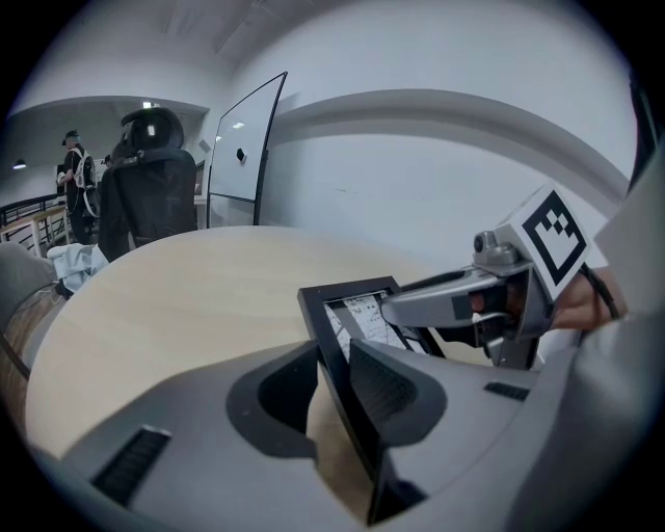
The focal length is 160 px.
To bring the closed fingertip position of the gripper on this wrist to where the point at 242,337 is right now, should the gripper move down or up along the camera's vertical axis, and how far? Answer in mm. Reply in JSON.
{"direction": "down", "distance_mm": 27}

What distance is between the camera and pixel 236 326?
0.525 feet

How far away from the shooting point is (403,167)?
63.9 cm

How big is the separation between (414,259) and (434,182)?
0.364 metres

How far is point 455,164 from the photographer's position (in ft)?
1.659

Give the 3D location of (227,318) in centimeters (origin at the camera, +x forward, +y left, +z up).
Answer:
(16.6, 13.2, -6.7)

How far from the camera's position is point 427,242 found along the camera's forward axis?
65.2cm

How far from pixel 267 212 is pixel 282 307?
1.302 m

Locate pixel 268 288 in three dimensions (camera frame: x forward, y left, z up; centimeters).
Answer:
(24.8, 10.8, -3.9)

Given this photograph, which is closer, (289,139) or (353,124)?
(353,124)

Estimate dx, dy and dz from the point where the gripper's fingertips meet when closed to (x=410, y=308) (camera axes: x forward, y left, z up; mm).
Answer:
(6, -54, 19)

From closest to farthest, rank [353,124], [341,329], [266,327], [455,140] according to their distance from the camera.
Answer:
[341,329] < [266,327] < [455,140] < [353,124]

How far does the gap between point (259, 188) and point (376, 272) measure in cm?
84.3

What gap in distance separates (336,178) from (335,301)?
2.970ft

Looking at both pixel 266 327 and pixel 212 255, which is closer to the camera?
pixel 266 327

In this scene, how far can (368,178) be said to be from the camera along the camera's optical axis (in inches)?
29.43

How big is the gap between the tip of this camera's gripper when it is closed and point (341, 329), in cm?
0.6

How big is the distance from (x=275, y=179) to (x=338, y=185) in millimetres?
633

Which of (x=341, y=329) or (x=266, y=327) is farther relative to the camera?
(x=266, y=327)

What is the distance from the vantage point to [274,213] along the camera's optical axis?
1.234m

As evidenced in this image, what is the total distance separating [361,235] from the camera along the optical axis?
83.7 cm

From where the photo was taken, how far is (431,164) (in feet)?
1.854

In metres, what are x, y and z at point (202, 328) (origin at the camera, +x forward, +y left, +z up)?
(0.139, 0.149, -0.073)

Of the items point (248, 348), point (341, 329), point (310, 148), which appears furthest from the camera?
point (310, 148)

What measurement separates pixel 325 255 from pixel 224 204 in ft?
7.181

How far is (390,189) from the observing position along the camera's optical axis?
2.295 ft

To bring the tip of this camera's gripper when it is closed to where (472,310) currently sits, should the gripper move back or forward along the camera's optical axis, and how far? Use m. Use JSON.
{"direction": "back", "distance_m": 0.021}
